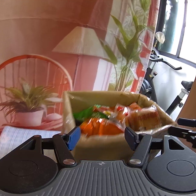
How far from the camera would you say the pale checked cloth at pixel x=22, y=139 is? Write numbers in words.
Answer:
thirty-six centimetres
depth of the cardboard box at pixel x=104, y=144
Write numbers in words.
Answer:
eighteen centimetres
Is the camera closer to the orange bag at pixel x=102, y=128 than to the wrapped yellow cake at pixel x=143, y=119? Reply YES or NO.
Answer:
YES
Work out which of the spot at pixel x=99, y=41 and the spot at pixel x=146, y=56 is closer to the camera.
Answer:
the spot at pixel x=99, y=41
